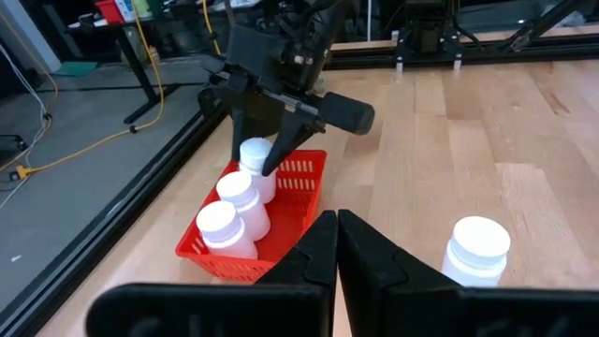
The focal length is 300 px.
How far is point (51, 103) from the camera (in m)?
3.237
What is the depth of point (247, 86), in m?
0.302
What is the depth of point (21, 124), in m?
2.887
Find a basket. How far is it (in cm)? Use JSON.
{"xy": [292, 206], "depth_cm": 36.0}
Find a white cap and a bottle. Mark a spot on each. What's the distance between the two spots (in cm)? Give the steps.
White cap: at (219, 223), depth ≈ 25.7 cm
Bottle: at (474, 261), depth ≈ 21.0 cm
Gap in the image plane ≈ 19.2 cm
Depth gap = 25.7 − 21.0 = 4.7 cm
Total distance = √(gap in the image plane² + depth gap²) = √(19.2² + 4.7²) = 19.8 cm
